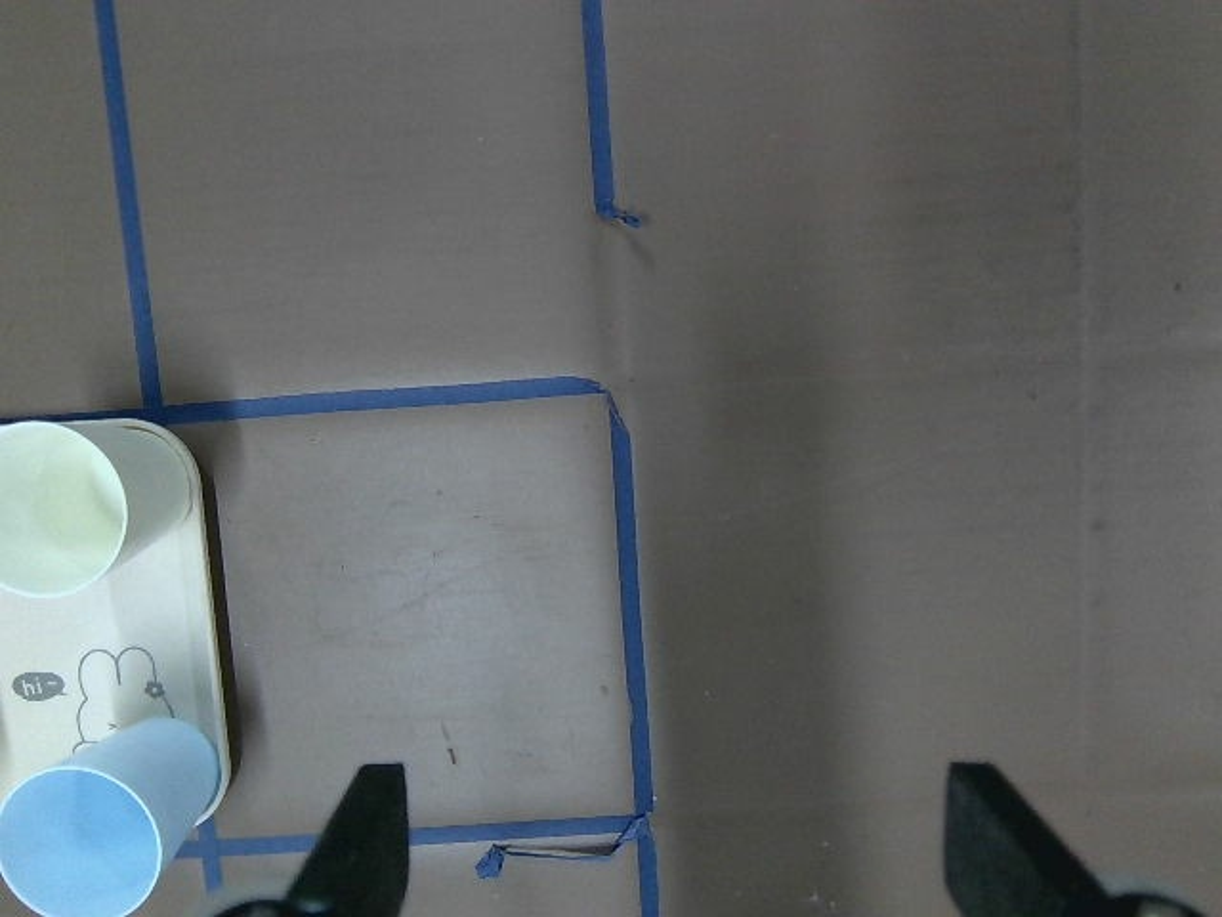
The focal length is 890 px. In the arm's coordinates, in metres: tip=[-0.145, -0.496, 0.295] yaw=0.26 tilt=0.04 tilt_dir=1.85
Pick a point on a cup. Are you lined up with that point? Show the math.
Cup: at (96, 826)
Going straight down, the gripper lands at: (645, 531)
Gap right in the image ≈ -0.284 m
Gap up in the image ≈ -0.144 m
Image right, in the arm's axes = (cos(yaw), sin(yaw)) = (cos(0.26), sin(0.26)) = (0.966, 0.257)
Image up, in the arm's axes = (-sin(yaw), cos(yaw)) = (-0.257, 0.966)
Move = gap right × image right + gap up × image up = -0.284 × (0.966, 0.257) + (-0.144) × (-0.257, 0.966) = (-0.237, -0.212) m
New position = tip + move = (-0.145, -0.496) + (-0.237, -0.212) = (-0.382, -0.708) m
Distance to move = √((-0.237)² + (-0.212)²) = 0.318 m
Lined up (within 0.02 m)? 0.318 ≥ 0.02, so no
